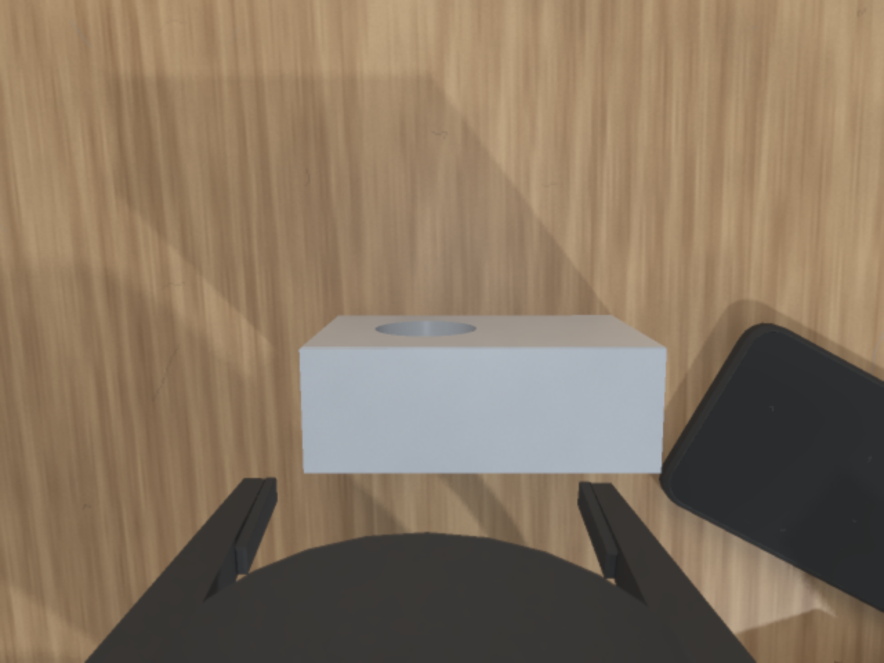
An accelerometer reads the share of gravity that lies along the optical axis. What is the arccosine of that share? 9 degrees
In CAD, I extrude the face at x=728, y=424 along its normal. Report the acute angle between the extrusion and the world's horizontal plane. 90 degrees
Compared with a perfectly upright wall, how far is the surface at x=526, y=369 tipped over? 90 degrees
